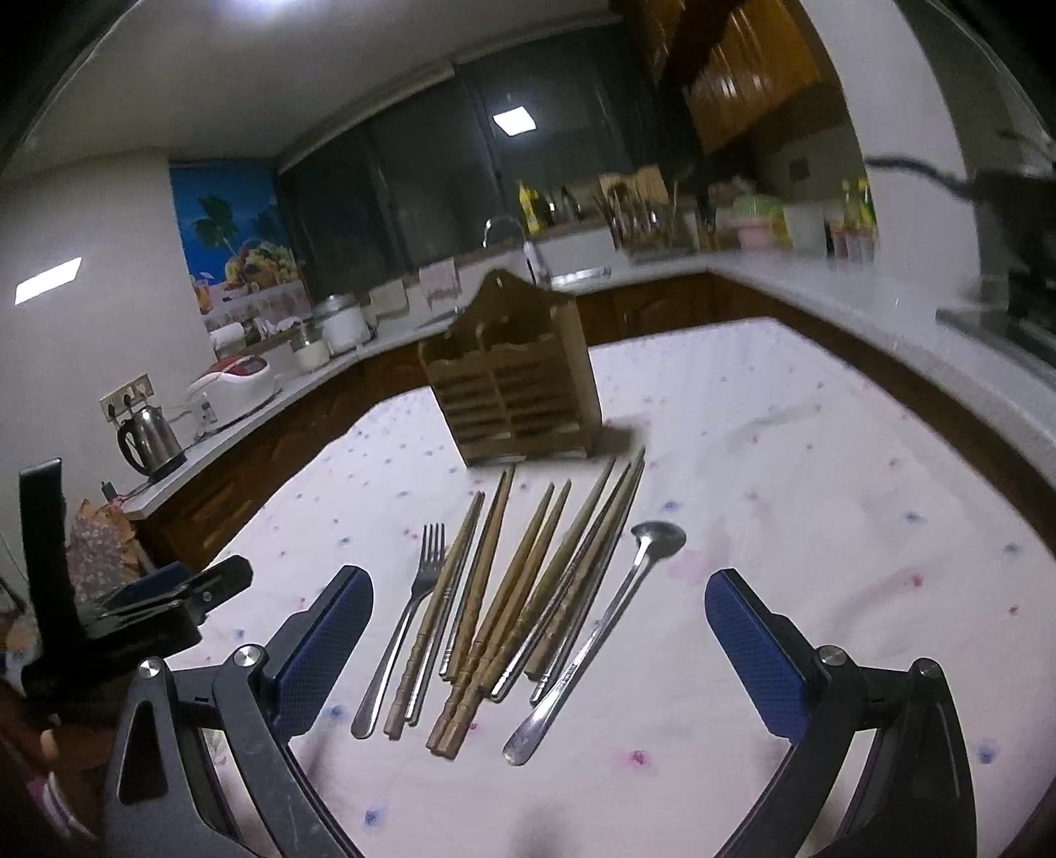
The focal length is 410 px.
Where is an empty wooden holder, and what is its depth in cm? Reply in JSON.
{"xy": [522, 382], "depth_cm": 35.6}
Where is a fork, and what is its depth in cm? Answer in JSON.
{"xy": [426, 573], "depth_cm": 28.7}
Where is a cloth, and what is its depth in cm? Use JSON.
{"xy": [825, 495], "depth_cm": 22.5}
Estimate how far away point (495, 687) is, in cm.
18.7
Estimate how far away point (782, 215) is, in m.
0.871
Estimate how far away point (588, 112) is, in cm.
151.0
